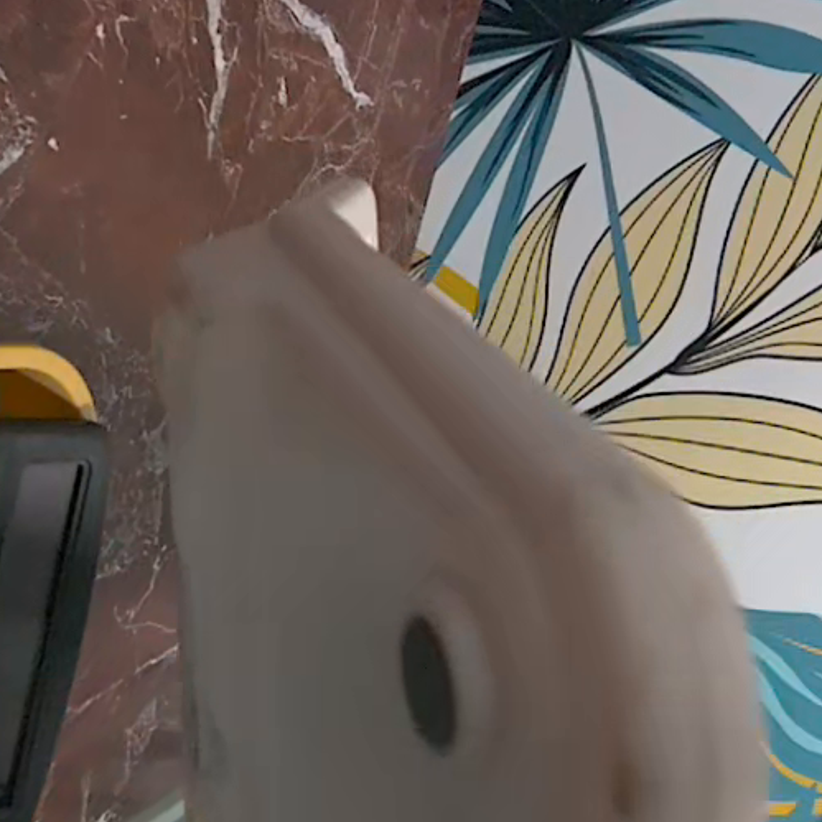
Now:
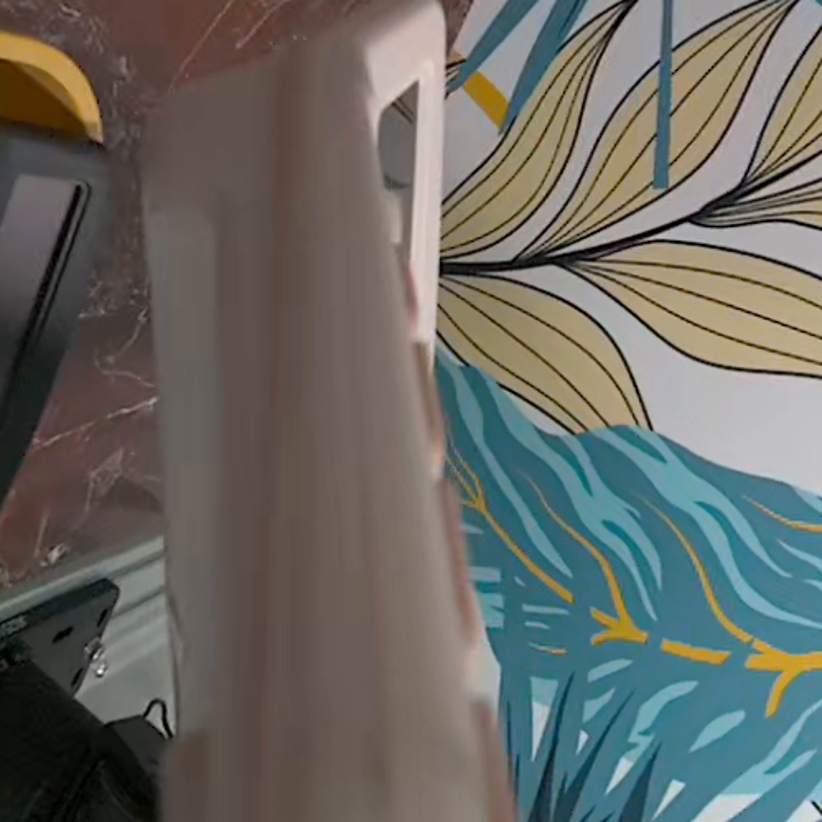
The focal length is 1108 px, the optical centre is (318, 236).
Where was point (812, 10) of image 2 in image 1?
[739, 157]
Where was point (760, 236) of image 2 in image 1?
[736, 375]
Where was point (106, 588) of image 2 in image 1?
out of view
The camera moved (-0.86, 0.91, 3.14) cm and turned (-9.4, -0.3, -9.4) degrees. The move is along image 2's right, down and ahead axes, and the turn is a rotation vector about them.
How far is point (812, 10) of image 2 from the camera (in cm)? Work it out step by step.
Match in image 1: (739, 157)
Lens distortion: small, but non-square pixels can throw off triangulation
Depth by eye ≈ 65.7 cm
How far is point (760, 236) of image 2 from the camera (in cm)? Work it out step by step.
Match in image 1: (736, 375)
Lens distortion: small, but non-square pixels can throw off triangulation
Depth by eye ≈ 66.4 cm
